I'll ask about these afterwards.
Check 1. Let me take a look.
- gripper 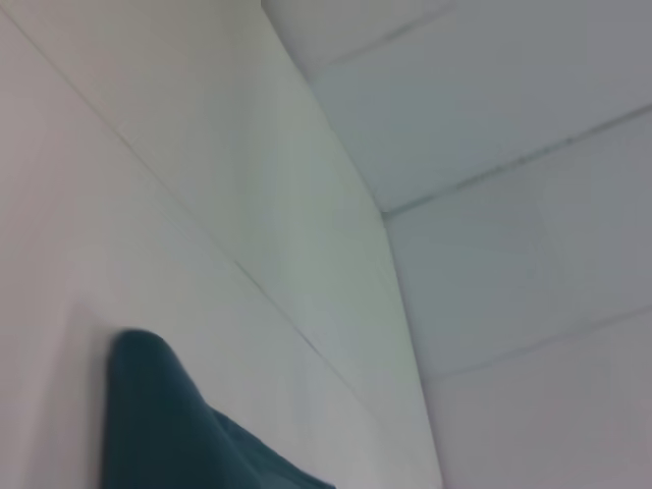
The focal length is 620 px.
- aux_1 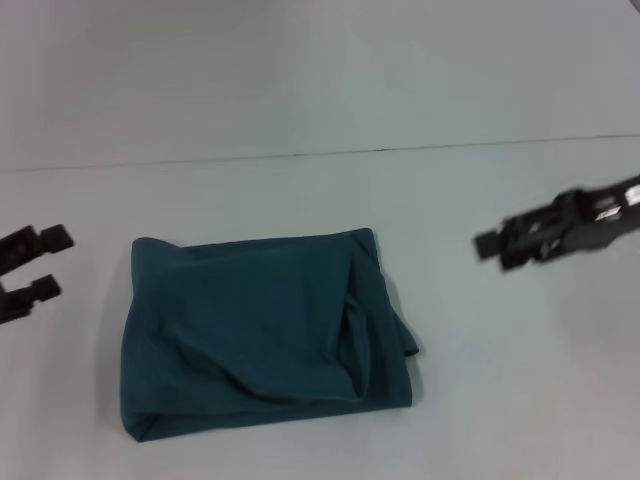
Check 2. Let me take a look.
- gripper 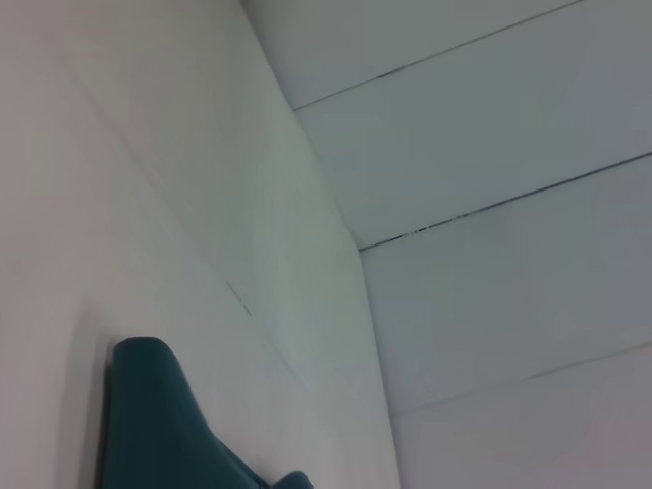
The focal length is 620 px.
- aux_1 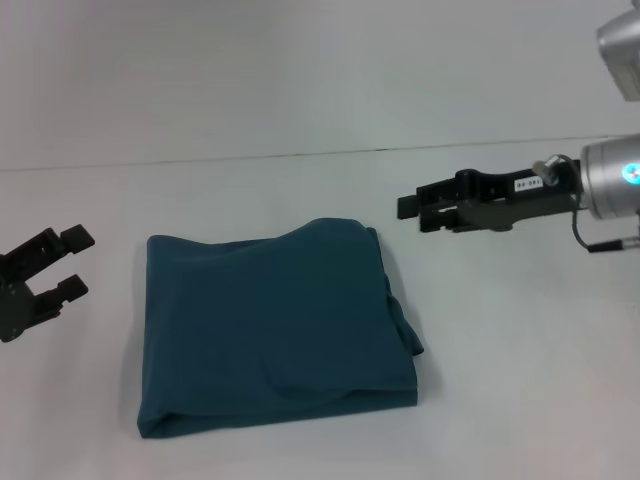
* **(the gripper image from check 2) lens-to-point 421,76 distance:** 1051 millimeters
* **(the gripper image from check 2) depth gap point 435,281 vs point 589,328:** 167 millimeters
